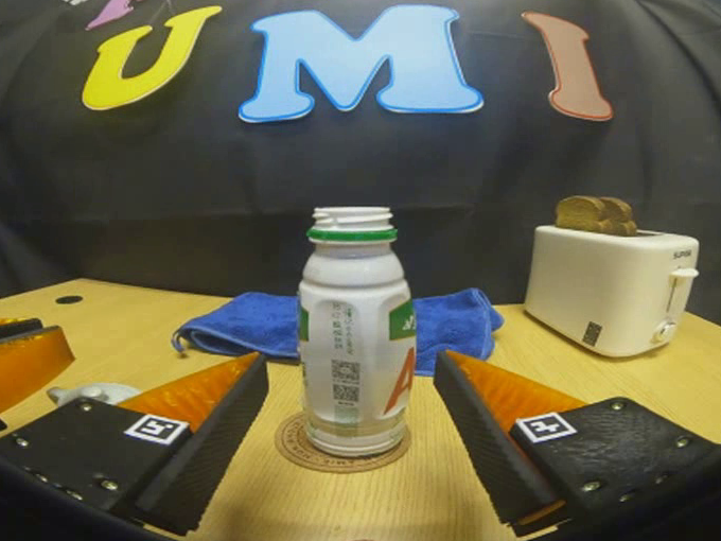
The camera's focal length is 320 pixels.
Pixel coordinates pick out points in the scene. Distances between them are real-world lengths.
From point (484, 150), how far is point (568, 124)?
Roughly 8 in in a straight line.
From point (198, 184), how far is point (540, 400)?
Roughly 23 in in a straight line.
From point (370, 444), how far is point (554, 395)?
Roughly 5 in in a straight line.
the depth at point (133, 117)?
About 18 in from the camera.
What depth would a depth sensor at the camera report for point (540, 400)?
Somewhere near 4 in.
How much distance separates the camera from point (370, 444)?
It's 7 in away.
